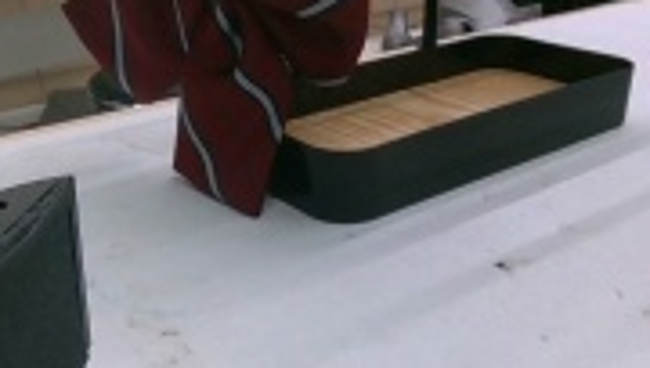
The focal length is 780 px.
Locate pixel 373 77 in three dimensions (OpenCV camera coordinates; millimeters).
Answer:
(25, -55, 408)

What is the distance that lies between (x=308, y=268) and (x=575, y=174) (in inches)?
5.48

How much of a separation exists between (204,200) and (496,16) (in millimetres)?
2454

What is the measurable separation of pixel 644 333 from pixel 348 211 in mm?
114

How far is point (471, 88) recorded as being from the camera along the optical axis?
427 millimetres

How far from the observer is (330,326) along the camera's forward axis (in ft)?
0.779

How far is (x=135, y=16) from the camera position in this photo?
1.077 ft

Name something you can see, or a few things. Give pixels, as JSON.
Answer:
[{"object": "striped red bow tie", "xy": [214, 45]}, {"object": "black tray", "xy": [568, 84]}]

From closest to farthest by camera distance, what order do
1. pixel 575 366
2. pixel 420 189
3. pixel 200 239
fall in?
1. pixel 575 366
2. pixel 200 239
3. pixel 420 189

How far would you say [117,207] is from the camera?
32.1 centimetres

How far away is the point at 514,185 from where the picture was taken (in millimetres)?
331

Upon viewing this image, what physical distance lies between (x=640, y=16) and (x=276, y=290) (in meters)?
0.499

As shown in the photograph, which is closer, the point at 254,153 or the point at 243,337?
the point at 243,337

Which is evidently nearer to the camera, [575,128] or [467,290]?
[467,290]

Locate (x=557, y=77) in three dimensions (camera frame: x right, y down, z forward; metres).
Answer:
(0.128, -0.059, 0.431)

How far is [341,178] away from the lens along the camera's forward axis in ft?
0.961

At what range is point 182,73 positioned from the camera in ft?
1.073

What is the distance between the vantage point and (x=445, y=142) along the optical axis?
0.315 meters
